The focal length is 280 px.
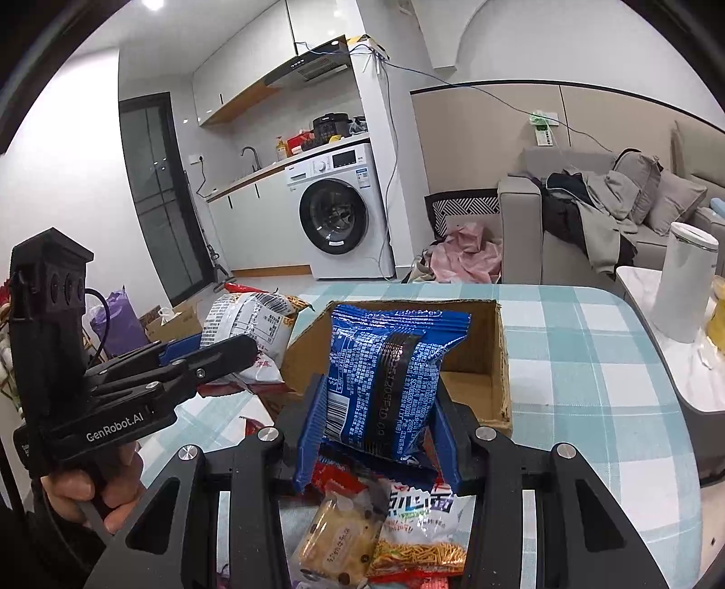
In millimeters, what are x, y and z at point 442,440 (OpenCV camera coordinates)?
(23, 43, 85)

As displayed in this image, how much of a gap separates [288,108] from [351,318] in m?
3.210

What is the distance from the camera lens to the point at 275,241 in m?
2.444

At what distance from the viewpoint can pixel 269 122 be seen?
8.037 feet

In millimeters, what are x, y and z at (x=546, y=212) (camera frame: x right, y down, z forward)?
(806, -474, 1063)

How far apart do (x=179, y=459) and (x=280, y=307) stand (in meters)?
0.163

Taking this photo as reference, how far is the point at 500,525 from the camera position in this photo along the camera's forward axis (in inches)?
1.68

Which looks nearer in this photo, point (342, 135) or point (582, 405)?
point (582, 405)

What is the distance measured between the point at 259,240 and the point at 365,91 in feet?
5.826

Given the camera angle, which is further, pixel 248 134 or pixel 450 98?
pixel 248 134

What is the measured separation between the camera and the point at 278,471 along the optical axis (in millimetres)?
65

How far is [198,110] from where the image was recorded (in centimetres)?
213.4

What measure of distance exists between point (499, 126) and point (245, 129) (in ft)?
9.398

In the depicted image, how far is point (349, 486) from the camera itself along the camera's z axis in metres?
0.204

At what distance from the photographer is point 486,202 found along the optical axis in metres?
1.964

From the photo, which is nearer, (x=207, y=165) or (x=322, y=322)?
(x=322, y=322)

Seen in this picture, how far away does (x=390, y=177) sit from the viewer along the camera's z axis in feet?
5.037

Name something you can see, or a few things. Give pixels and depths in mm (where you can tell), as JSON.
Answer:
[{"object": "range hood", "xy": [312, 68]}, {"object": "blue packet", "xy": [384, 375], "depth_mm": 106}, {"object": "checked tablecloth", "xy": [588, 363], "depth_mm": 305}, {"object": "cardboard box", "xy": [489, 344], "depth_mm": 309}]
